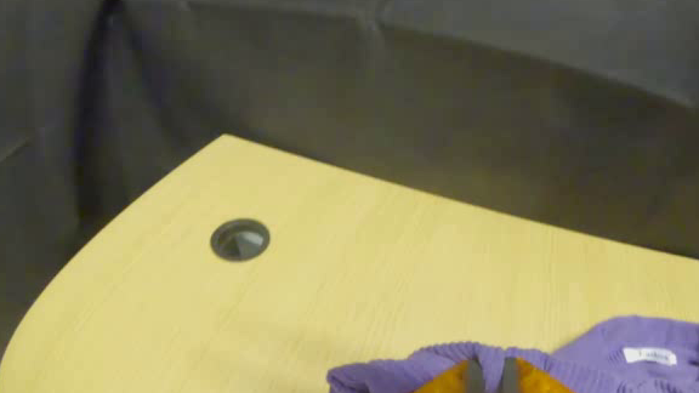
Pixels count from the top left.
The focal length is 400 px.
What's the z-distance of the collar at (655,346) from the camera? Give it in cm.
Roughly 21 cm.
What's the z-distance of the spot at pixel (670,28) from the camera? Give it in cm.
Roughly 21 cm.
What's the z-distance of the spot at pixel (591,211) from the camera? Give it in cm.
Roughly 35 cm.
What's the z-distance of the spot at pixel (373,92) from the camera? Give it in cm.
Roughly 41 cm.
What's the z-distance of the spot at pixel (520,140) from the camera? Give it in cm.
Roughly 35 cm.
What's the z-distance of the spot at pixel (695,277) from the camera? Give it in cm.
Roughly 28 cm.
